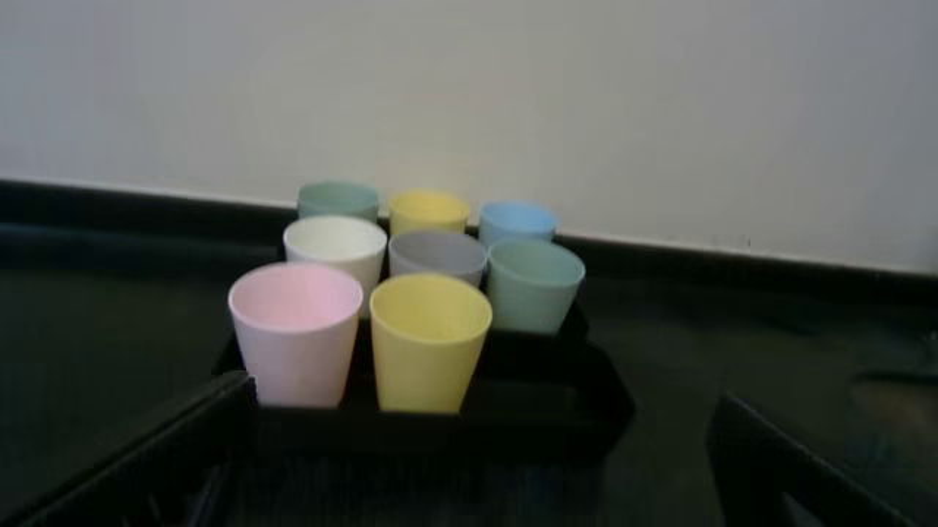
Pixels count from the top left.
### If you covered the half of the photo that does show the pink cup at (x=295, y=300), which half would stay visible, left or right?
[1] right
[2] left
[1]

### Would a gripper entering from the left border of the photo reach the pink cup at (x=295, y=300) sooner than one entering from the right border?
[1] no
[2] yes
[2]

